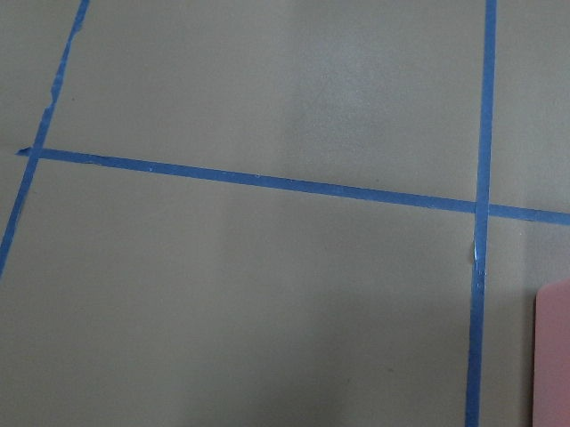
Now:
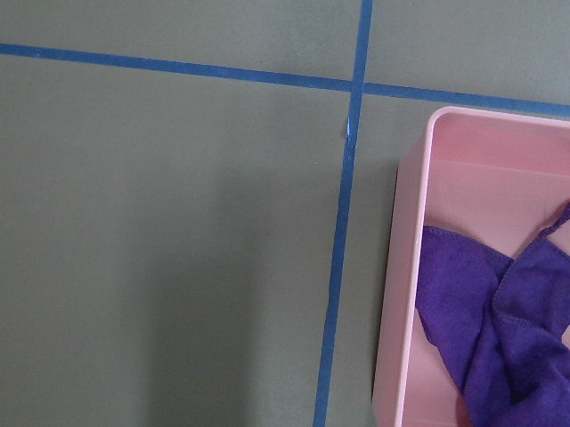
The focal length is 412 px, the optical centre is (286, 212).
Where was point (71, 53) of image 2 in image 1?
[184, 169]
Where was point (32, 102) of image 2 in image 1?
[141, 216]
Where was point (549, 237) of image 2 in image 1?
out of view
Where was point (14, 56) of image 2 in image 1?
[127, 170]
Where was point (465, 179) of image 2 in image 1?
out of view
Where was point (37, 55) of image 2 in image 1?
[150, 170]
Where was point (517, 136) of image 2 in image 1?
out of view
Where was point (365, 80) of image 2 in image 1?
[490, 201]
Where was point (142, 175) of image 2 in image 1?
[250, 297]
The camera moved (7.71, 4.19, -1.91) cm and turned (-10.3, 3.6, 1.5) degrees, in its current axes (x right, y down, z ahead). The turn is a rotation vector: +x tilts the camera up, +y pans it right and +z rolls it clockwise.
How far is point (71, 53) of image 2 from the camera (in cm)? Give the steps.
In image 1: (184, 169)
Lens distortion: small
Corrected for the turn = (184, 169) rotated by (10.3, -3.6, -1.5) degrees = (150, 94)
Disparity in x = 150 − 71 = 79 px
Pixels from centre = 150 − 286 = -136 px
Depth = (focal length × move right − pixels from centre × move ahead) / disparity = (412 × 7.71 − (-136) × (-1.91)) / 79 = (3176.52 − 259.76) / 79 = 2916.76 / 79 = 36.9 cm
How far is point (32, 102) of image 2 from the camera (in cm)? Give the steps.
In image 1: (141, 216)
Lens distortion: small
Corrected for the turn = (141, 216) rotated by (10.3, -3.6, -1.5) degrees = (108, 145)
Disparity in x = 108 − 32 = 76 px
Pixels from centre = 108 − 286 = -178 px
Depth = (focal length × move right − pixels from centre × move ahead) / disparity = (412 × 7.71 − (-178) × (-1.91)) / 76 = (3176.52 − 339.98) / 76 = 2836.54 / 76 = 37.3 cm
